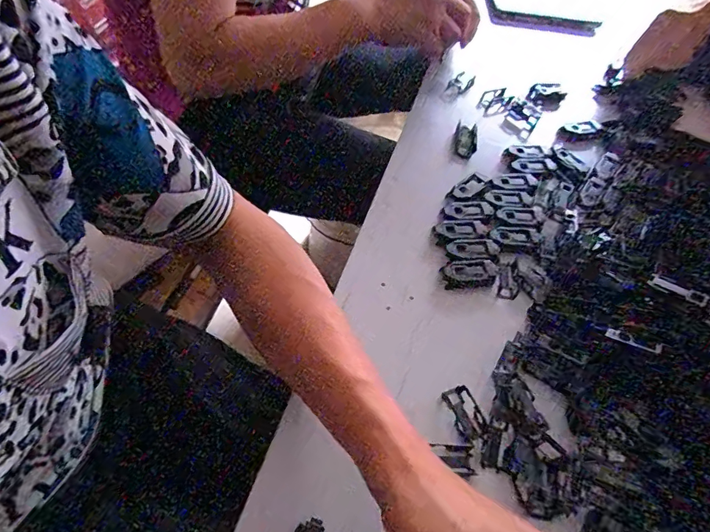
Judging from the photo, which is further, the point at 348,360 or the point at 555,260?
the point at 555,260

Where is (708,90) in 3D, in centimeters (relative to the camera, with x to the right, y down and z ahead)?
(45.7, -22.7, 57.8)

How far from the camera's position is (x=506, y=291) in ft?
1.306

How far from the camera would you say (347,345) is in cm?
27.0

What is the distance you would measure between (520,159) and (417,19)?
19.7 cm

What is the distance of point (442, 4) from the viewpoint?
0.493m

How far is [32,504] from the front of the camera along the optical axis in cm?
33.0

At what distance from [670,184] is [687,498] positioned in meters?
0.322

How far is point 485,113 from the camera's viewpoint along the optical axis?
21.73 inches

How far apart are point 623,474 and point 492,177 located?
0.952 ft

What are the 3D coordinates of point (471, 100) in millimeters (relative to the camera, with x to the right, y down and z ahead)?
(148, -209, 565)

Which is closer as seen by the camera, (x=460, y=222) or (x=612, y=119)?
(x=460, y=222)

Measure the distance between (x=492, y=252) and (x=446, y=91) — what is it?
0.874 ft

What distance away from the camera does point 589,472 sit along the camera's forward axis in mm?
312

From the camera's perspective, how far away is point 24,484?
31.2 cm

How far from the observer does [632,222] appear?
0.442 meters

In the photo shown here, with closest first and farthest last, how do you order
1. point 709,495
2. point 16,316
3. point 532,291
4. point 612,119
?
point 16,316 → point 709,495 → point 532,291 → point 612,119

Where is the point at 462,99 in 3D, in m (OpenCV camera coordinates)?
(0.137, -0.212, 0.567)

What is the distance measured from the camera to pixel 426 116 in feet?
1.854

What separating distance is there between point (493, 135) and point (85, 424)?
1.664ft

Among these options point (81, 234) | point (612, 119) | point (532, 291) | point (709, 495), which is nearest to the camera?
point (81, 234)

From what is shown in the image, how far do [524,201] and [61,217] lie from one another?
1.316 ft
